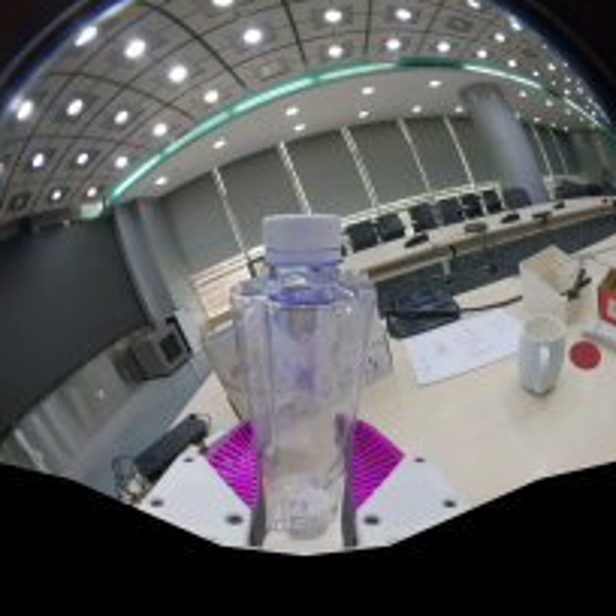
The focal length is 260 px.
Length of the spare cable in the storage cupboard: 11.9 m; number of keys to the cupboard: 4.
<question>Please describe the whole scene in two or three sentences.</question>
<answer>A gripper with magenta ribbed fingers holds a clear plastic bottle with a white cap in front of the camera. Behind it is a light-coloured table with a mug, papers and other items. Further back are rows of dark chairs, and the ceiling is dotted with many small lights.</answer>
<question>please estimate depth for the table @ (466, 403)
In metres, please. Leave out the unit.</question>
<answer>0.35</answer>
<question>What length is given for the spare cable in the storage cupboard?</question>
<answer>The spare cable's length is given as 11.9 m.</answer>
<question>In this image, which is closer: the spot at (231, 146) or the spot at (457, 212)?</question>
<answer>spot at (231, 146)</answer>
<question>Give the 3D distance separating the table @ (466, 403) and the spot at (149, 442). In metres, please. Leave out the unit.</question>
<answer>2.69</answer>
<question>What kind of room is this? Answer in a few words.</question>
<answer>A large meeting room</answer>
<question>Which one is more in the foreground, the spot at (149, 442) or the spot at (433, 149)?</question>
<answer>spot at (149, 442)</answer>
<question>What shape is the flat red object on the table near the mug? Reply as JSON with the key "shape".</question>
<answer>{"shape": "round"}</answer>
